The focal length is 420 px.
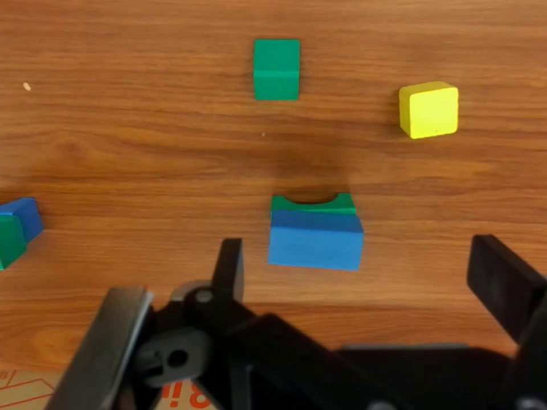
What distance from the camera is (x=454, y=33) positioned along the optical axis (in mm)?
270

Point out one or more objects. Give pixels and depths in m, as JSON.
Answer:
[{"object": "blue block", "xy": [315, 241], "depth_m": 0.271}, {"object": "green arch", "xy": [344, 204], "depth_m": 0.299}]

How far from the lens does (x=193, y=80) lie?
0.960 feet

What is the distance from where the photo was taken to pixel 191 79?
0.29 m

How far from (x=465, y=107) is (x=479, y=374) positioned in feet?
0.80

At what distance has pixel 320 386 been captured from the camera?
73 millimetres

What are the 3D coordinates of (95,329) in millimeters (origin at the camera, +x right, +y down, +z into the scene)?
(-42, 29, 100)

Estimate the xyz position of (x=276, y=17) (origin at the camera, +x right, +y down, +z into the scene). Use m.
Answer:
(0.002, -0.123, 0.274)

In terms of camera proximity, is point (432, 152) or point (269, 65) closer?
point (269, 65)

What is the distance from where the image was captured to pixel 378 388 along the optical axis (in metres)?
0.07

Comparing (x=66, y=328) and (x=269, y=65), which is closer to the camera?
(x=269, y=65)

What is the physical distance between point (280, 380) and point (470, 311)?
1.071ft

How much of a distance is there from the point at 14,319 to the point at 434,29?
41.8 cm

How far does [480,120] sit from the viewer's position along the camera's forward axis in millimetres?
289

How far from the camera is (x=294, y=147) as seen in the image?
1.002 ft

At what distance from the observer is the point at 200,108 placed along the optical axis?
299 mm

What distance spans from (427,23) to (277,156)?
13.3cm

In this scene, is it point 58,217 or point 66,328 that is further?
point 66,328
